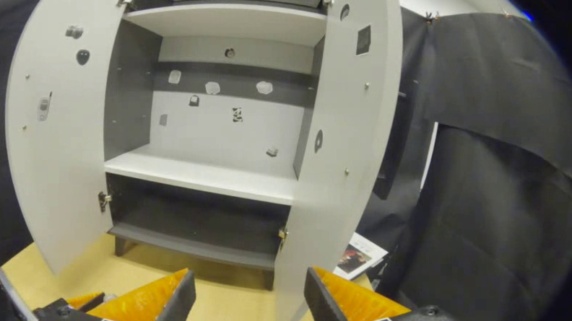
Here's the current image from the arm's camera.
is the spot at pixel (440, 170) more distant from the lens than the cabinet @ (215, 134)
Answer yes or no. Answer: yes
